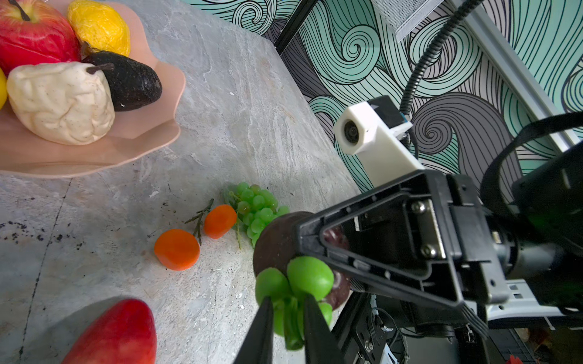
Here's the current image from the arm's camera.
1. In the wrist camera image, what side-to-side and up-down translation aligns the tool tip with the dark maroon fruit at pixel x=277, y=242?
0.4 cm to the left, 1.1 cm up
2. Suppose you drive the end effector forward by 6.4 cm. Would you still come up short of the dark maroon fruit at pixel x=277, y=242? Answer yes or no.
No
